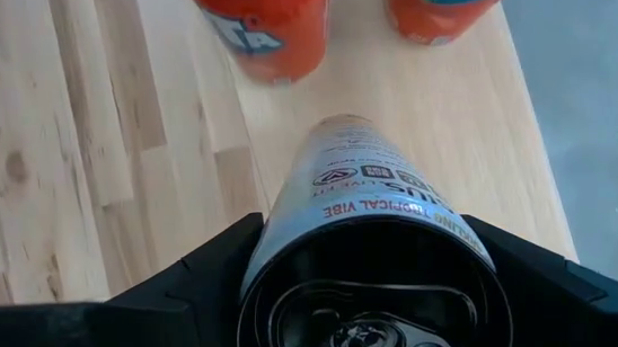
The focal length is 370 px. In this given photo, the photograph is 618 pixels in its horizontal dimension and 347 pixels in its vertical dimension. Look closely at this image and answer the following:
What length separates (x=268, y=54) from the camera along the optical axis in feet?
0.578

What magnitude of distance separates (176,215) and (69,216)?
0.355 feet

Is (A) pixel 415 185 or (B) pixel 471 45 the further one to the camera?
(B) pixel 471 45

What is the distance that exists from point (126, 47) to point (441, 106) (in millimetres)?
331

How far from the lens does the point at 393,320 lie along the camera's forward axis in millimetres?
70

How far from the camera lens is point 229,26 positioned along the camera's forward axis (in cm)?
14.7

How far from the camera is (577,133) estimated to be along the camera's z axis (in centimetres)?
125.4

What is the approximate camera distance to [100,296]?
0.390m

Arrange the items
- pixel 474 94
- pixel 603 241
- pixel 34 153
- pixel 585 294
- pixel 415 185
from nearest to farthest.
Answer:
pixel 585 294
pixel 415 185
pixel 474 94
pixel 34 153
pixel 603 241

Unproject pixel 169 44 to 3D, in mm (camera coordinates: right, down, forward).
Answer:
(-147, -137, 393)

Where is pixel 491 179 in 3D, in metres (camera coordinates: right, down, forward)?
(0.125, 0.004, 0.243)

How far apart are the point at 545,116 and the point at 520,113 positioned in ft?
4.085

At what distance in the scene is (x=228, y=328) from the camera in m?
0.076

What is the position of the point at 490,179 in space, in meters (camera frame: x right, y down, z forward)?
(0.125, 0.004, 0.243)

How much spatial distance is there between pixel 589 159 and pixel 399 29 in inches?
55.15

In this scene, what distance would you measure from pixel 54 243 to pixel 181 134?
16.9cm

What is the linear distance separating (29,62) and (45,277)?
0.222 meters

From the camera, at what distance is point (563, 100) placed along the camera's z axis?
1.254 metres

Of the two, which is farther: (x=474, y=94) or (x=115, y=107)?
(x=115, y=107)

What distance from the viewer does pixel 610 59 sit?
4.100 ft

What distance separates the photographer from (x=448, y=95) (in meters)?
0.244

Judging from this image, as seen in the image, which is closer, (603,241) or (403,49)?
(403,49)

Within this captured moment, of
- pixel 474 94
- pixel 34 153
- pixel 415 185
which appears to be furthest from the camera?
pixel 34 153
